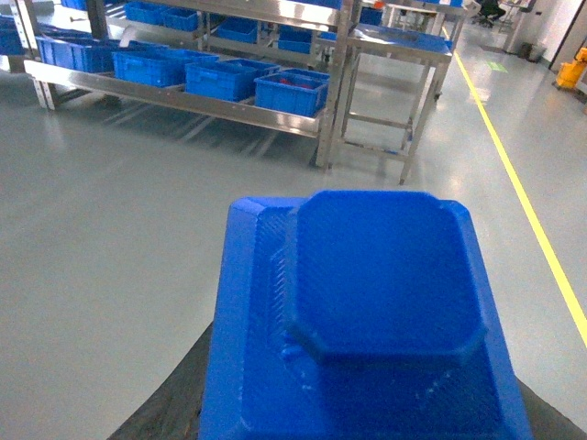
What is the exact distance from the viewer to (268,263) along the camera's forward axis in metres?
0.066

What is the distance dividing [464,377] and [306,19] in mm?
1990

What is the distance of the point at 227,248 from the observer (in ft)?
0.218

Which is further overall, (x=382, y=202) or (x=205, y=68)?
(x=205, y=68)

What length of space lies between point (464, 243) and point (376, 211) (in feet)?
0.050

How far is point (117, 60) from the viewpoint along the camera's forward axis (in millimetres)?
2123

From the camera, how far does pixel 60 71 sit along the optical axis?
7.326 ft

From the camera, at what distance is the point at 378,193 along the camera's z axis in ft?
0.208

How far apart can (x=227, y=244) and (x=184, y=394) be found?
2.9cm

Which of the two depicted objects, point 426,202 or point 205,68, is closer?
point 426,202

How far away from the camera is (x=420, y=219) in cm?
6.3

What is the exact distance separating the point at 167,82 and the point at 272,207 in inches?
95.32

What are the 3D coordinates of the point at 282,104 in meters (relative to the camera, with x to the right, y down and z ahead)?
(-0.116, -0.698, 2.057)

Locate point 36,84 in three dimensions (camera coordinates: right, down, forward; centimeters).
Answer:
(-174.8, -95.2, 241.6)

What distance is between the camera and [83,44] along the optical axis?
2.234 m

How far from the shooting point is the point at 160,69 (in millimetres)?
2106

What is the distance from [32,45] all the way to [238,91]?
4.358ft

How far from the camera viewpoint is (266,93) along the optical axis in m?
2.049

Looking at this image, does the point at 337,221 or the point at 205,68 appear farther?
the point at 205,68

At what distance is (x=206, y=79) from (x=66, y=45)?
85.4 cm

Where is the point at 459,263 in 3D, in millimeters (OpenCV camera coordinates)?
(25, 6, 60)
